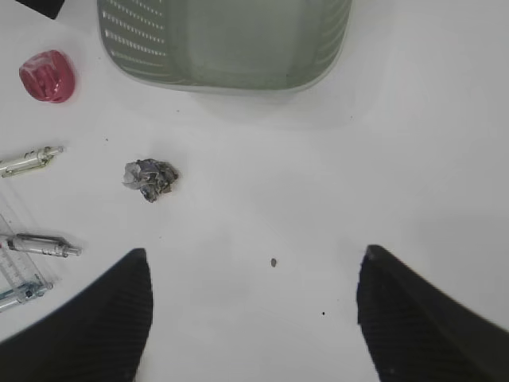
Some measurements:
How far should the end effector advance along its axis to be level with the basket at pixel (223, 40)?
0.235 m
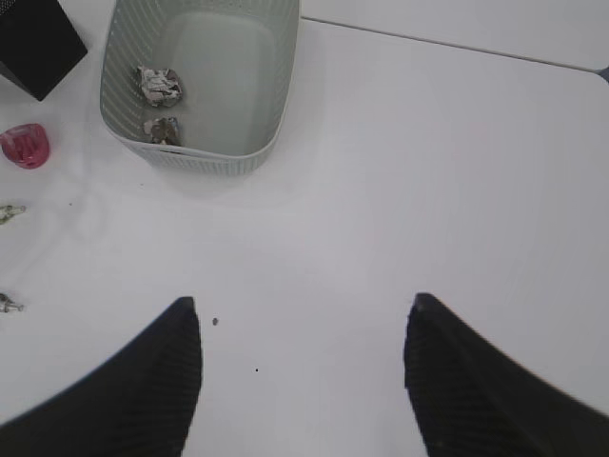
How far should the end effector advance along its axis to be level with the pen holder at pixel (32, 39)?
0.340 m
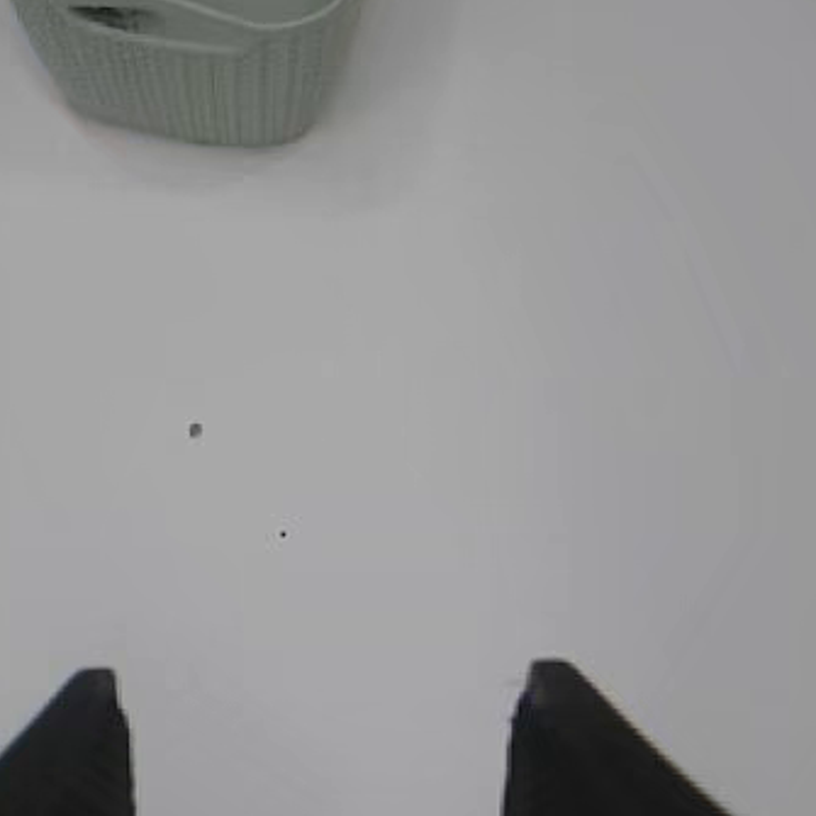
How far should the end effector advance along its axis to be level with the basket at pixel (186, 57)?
0.404 m
